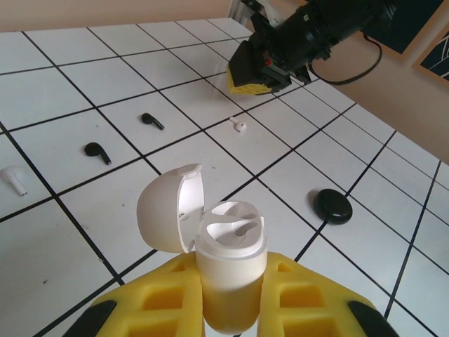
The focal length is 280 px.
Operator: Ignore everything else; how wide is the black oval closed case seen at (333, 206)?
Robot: 5.0 cm.
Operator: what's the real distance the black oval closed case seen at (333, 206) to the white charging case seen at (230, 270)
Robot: 29.9 cm.
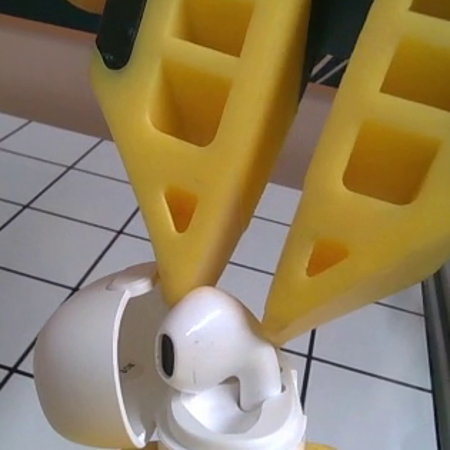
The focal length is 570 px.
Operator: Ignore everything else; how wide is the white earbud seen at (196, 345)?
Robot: 1.8 cm.
